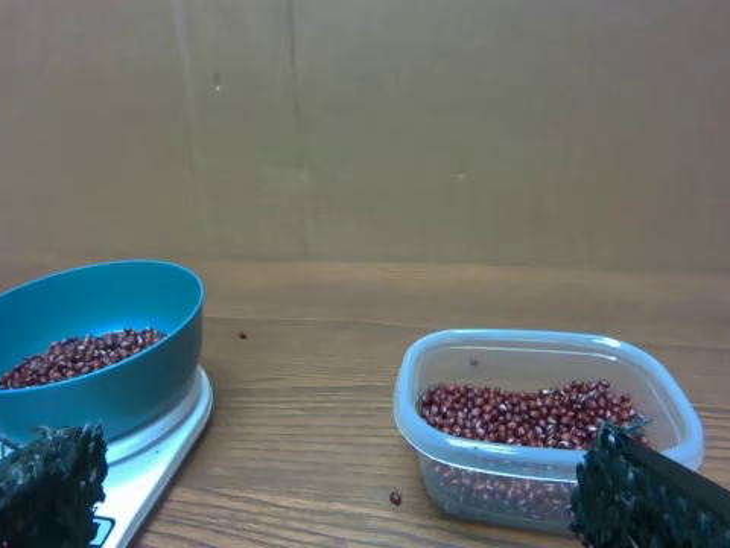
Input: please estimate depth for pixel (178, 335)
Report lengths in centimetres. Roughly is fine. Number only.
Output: 30
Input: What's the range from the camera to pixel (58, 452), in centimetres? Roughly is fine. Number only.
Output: 8
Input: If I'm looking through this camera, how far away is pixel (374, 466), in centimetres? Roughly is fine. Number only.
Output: 33
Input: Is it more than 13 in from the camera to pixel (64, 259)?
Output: yes
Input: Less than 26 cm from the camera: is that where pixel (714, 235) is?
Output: no
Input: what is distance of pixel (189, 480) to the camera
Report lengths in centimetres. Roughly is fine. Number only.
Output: 32
